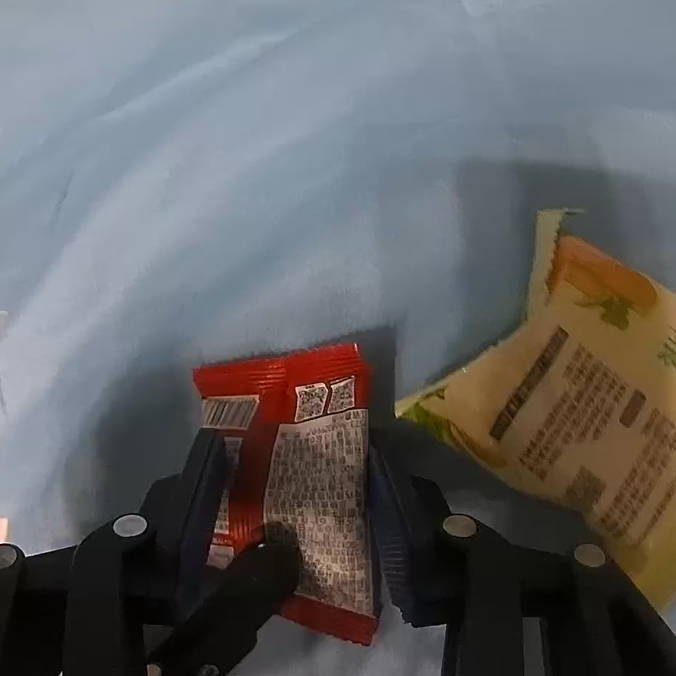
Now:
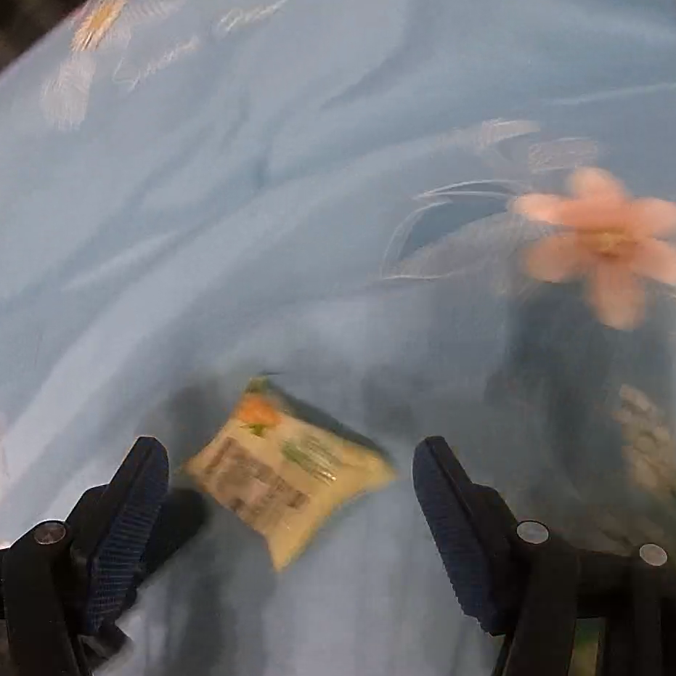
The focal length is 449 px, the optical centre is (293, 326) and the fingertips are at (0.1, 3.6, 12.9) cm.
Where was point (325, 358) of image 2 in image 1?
[653, 193]
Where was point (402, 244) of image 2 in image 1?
out of view
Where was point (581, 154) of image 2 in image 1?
out of view
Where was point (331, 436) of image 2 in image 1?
out of view
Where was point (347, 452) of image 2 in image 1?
out of view
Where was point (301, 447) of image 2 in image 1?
out of view
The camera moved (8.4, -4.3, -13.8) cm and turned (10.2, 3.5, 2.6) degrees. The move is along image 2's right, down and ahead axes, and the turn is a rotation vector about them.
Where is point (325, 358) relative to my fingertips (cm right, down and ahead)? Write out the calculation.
Same point in image 1: (653, 193)
Lens distortion: too large to triangulate
Depth ~ 25.0 cm
Right of the camera = (x - centre x) * depth / focal length = (325 - 293) * 25.0 / 449 = 1.8 cm
Down from the camera = (y - centre y) * depth / focal length = (358 - 326) * 25.0 / 449 = 1.8 cm
Offset = (right, down, depth) - fingertips = (1.8, 1.8, 25.0) - (0.1, 3.6, 12.9) = (1.7, -1.8, 12.1) cm
Between the fingers? no
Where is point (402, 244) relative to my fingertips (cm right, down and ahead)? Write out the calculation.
Same point in image 1: out of view, so can't triangulate
Depth ~ 26.4 cm
Right of the camera ~ 6.6 cm
Down from the camera ~ -5.0 cm
Offset = (right, down, depth) - fingertips = (6.6, -5.0, 26.4) - (0.1, 3.6, 12.9) = (6.5, -8.6, 13.5) cm
Between the fingers? no
